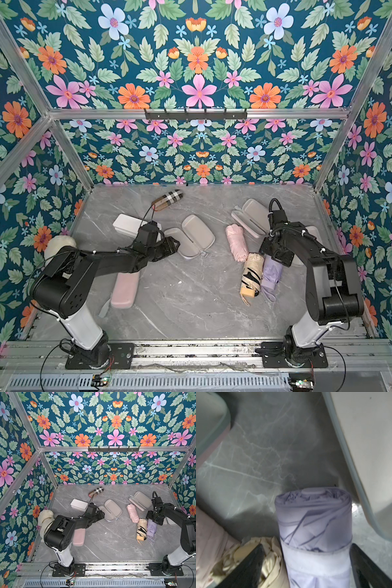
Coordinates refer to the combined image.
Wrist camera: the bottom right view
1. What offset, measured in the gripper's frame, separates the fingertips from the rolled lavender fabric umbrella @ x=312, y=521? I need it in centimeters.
Travel 0.7 cm to the right, 2.6 cm up and 0.5 cm forward.
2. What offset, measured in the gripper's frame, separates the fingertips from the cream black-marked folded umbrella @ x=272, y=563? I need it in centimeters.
Travel 3.1 cm to the left, 2.2 cm down and 0.2 cm forward.
